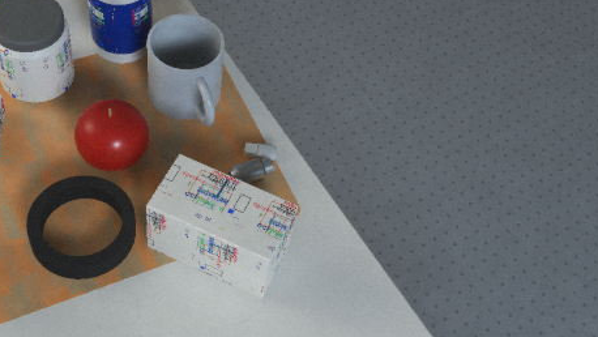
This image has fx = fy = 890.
Calculate the distance from the mug at x=186, y=51 to point x=216, y=47. Answer in a sentence.
The 3D distance between the mug at x=186, y=51 and point x=216, y=47 comes to 0.048m.
If I'm looking through this camera, how far away is the mug at x=186, y=51? Answer in a sentence.
From the lens, the mug at x=186, y=51 is about 0.977m away.
Which is farther away in this picture, point x=216, y=47 or point x=277, y=243? Answer in a sentence.
Ranking point x=216, y=47 and point x=277, y=243 by depth, the farther comes out as point x=216, y=47.
Distance of point x=569, y=190 from the lens? Answer in a sentence.
The estimated depth of point x=569, y=190 from the camera is 2.091m.
